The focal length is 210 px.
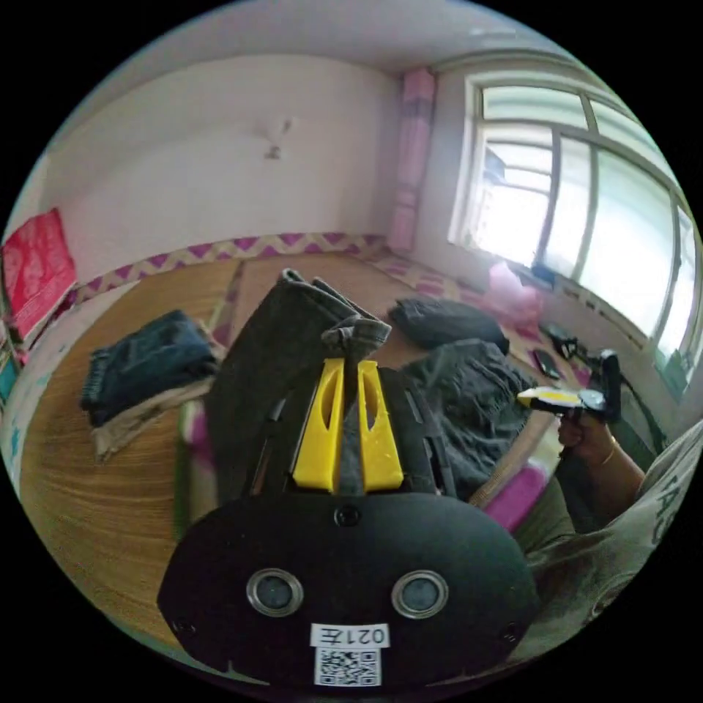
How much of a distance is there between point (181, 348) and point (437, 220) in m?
2.10

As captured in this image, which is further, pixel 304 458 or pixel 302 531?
pixel 304 458

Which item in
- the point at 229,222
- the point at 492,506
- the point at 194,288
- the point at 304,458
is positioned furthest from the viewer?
the point at 229,222

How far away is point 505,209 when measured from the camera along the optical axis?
1.10 metres

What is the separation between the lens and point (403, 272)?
5.132 ft

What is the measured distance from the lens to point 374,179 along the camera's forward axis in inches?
67.67

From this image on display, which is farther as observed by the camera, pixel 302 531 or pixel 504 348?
pixel 504 348

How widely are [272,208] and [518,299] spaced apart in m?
2.13

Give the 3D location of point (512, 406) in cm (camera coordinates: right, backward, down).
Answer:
(43.2, -46.3, 13.2)

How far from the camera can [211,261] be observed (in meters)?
1.57

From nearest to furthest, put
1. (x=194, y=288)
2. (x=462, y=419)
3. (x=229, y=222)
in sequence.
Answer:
(x=462, y=419)
(x=194, y=288)
(x=229, y=222)

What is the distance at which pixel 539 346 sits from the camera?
83.4cm

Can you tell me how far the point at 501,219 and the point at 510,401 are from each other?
1.58m

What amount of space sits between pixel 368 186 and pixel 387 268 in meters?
1.11

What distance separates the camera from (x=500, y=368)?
0.54 meters

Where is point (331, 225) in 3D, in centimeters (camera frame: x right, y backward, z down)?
(-24.6, -190.6, -138.8)

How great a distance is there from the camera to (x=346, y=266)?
1555mm

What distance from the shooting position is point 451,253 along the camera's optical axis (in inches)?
62.79

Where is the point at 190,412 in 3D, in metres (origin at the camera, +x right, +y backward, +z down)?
(-0.400, -0.401, 0.132)

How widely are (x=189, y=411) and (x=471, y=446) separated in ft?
2.15

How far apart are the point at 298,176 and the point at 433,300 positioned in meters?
1.82

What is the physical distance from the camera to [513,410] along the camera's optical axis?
45.8cm
